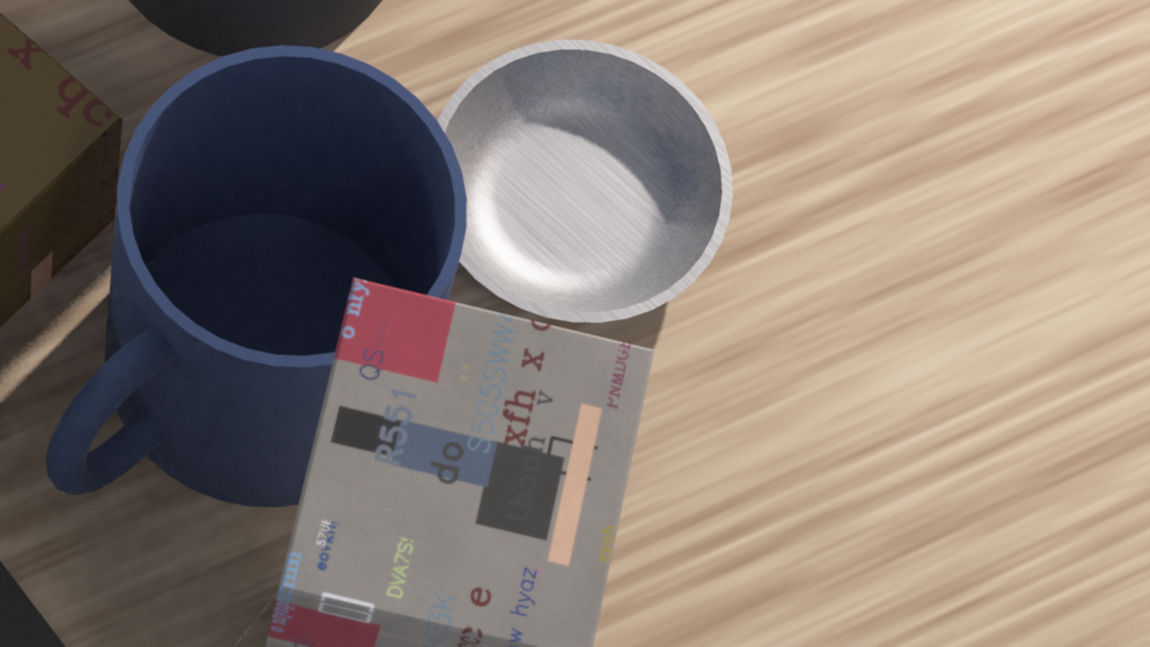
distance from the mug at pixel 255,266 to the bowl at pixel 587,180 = 9.7 cm
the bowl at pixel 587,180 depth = 114.8 cm
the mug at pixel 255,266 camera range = 112.5 cm
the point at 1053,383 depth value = 114.9 cm
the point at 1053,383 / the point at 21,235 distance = 29.4 cm
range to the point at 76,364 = 111.1 cm
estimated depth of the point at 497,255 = 113.3 cm
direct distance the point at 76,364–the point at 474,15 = 15.6 cm
